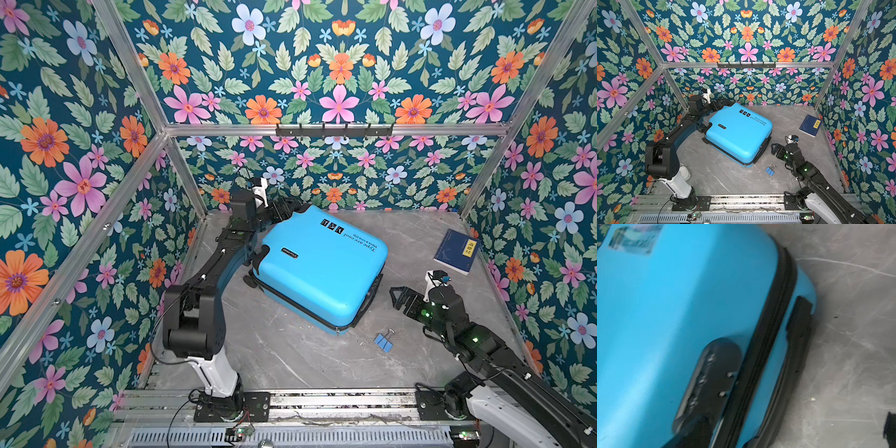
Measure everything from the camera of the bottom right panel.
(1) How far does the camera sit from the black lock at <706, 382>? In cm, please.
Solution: 15.5 centimeters
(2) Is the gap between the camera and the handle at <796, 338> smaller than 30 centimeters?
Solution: Yep
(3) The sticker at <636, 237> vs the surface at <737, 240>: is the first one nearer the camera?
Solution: Nope
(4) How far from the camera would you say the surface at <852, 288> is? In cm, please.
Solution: 22.6 centimeters
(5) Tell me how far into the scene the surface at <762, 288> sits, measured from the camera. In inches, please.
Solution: 6.9 inches
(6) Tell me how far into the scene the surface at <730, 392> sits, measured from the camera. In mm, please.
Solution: 180 millimeters
